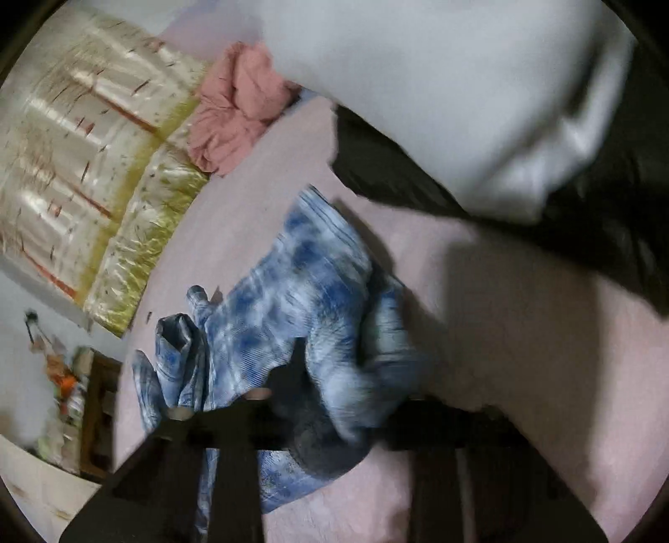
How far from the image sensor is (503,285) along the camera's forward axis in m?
0.11

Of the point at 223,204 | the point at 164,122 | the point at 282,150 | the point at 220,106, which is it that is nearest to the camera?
the point at 282,150

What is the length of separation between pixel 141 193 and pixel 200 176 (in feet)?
1.08

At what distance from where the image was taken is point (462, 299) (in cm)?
11.8

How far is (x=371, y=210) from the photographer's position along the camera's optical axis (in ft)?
0.63

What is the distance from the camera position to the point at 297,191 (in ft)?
0.98

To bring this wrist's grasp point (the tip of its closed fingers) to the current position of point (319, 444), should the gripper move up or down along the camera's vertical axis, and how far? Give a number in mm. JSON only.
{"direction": "down", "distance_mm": 28}

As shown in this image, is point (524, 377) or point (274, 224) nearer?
point (524, 377)

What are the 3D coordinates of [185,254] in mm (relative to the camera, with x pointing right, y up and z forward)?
(-432, 71, 665)

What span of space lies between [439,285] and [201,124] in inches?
43.74

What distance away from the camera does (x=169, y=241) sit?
1.12m

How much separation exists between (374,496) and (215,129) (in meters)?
1.10

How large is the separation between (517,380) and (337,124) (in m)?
0.20

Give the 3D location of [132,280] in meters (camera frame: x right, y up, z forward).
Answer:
(-1.140, -0.013, 1.132)

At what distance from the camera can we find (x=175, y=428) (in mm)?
59

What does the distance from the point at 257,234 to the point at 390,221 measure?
207 mm

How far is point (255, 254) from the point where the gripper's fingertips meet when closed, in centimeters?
20.6

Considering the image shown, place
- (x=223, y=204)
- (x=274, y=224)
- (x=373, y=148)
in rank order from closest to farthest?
(x=373, y=148), (x=274, y=224), (x=223, y=204)

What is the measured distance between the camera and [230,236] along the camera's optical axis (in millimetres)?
422

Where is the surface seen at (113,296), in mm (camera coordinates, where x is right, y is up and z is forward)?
(-1247, -104, 1063)

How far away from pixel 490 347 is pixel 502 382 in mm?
18

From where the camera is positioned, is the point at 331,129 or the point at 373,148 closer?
the point at 373,148

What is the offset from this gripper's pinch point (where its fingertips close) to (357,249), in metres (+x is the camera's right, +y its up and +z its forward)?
(0.013, 0.052, 0.015)

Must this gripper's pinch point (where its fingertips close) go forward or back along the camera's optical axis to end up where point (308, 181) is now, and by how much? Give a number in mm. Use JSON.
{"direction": "forward", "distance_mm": 163}

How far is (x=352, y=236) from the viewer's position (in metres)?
0.15

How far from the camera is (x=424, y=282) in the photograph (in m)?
0.14

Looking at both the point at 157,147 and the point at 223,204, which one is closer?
the point at 223,204
